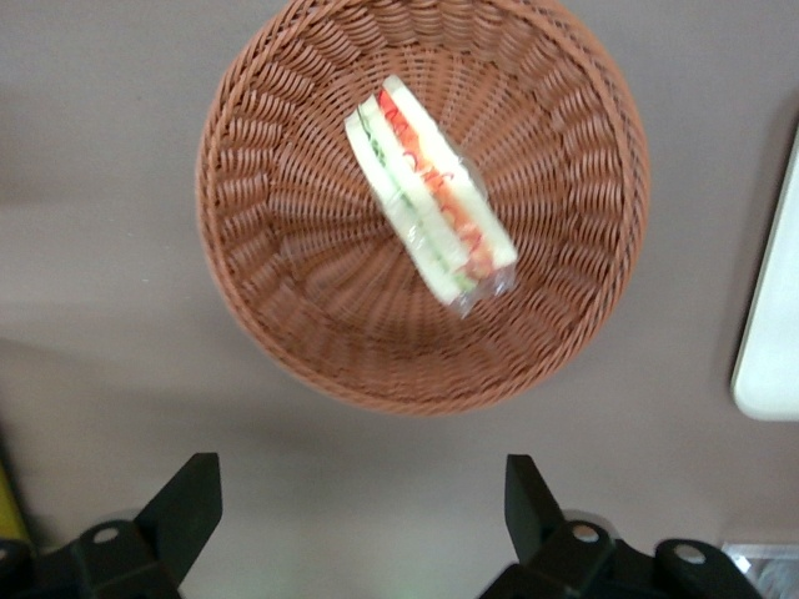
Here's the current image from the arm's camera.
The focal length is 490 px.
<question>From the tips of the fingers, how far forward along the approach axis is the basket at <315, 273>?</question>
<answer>Approximately 8.7 inches.</answer>
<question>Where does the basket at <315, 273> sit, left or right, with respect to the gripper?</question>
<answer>Left.</answer>
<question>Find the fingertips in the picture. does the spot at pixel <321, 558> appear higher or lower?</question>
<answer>Lower.</answer>
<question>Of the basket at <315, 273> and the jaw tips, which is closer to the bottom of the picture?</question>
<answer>The jaw tips.</answer>
